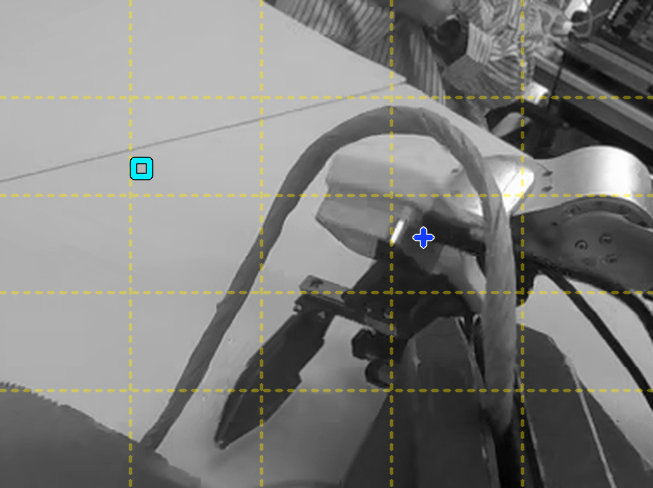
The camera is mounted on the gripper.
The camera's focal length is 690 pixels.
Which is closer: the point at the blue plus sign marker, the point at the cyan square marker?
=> point at the blue plus sign marker
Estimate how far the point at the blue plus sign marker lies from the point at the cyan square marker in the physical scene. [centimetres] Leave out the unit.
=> 25.2
